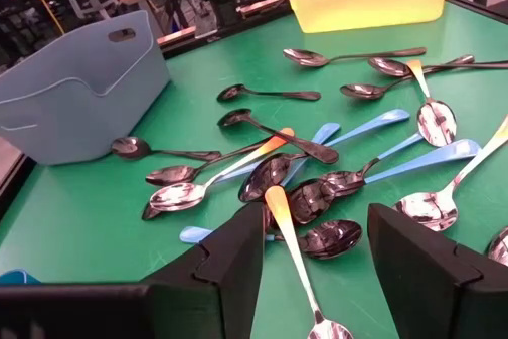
**Question:** If the gripper is at the image centre, which way, left or right, must it move in the image to reach the handle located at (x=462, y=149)?
**Answer:** right

**Question:** If this photo were cut into a left photo and a right photo, which one, left or right, would the handle mostly be missing from?
**Answer:** left

